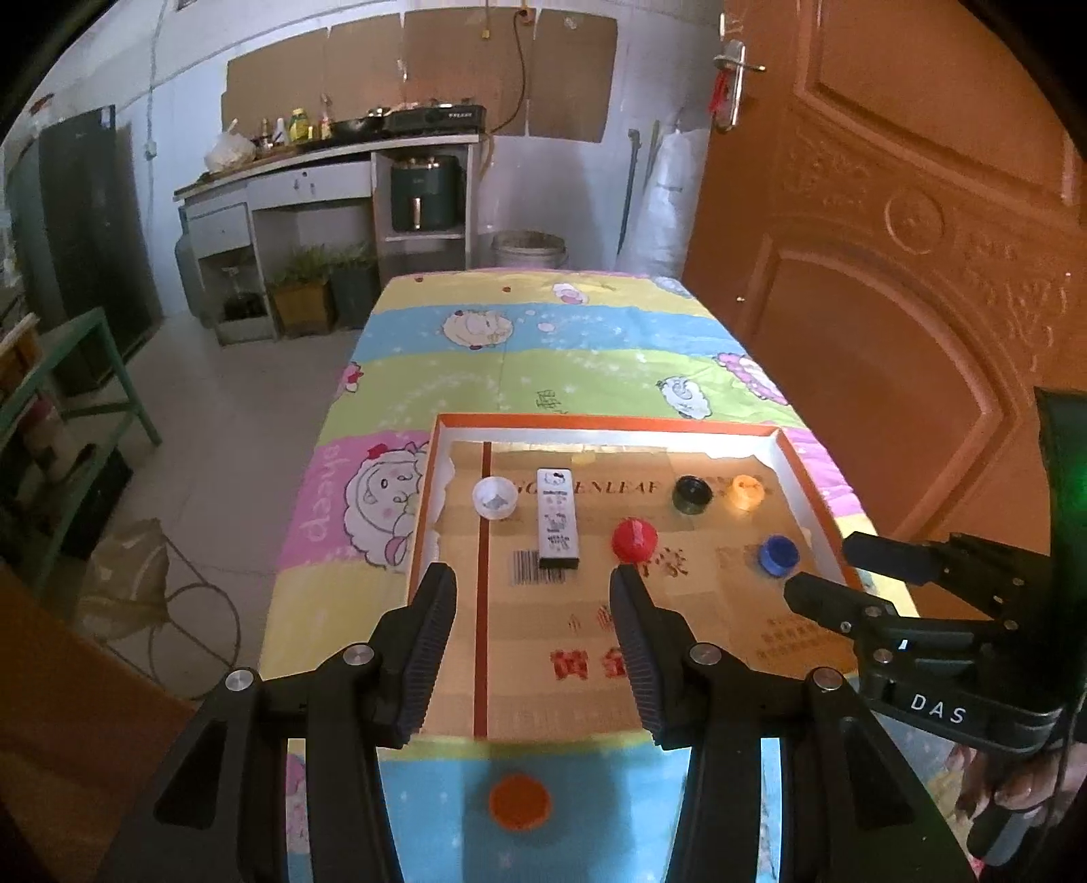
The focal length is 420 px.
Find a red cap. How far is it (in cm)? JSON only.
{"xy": [636, 538], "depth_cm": 26.5}
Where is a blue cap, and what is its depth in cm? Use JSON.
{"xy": [779, 553], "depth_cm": 26.0}
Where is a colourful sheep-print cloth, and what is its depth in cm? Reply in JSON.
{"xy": [484, 341], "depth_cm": 46.2}
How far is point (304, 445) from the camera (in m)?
1.093
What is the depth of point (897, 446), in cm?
43.5
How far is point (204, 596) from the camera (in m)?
0.707
